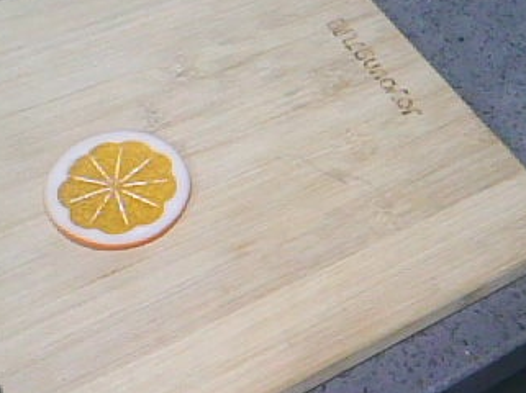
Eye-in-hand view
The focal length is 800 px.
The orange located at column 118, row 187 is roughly 6 centimeters across.
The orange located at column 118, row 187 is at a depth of 33 centimeters.
